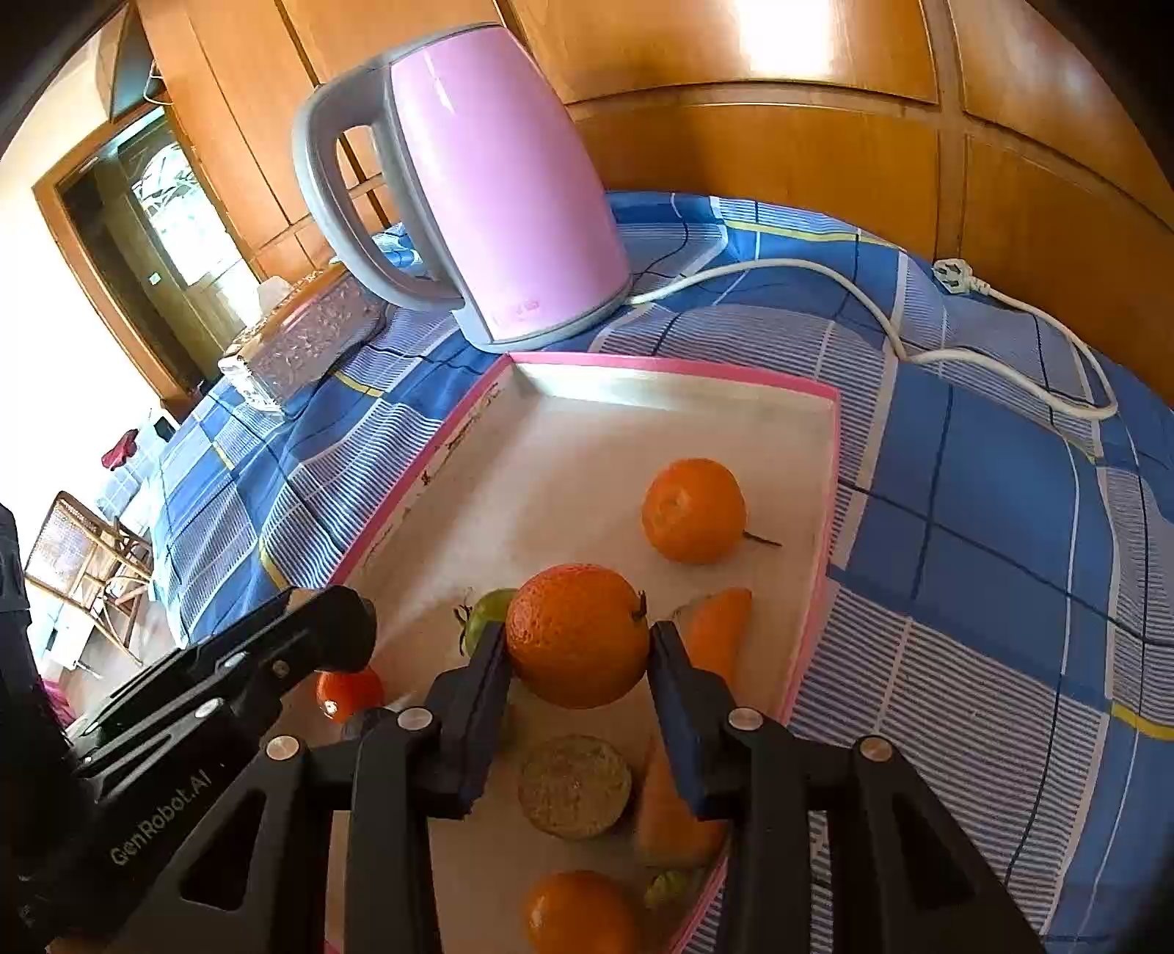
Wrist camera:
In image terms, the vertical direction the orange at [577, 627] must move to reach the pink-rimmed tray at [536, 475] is up.
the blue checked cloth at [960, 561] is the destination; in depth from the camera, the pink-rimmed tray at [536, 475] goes closer
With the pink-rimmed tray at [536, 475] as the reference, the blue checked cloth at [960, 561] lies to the right in the picture.
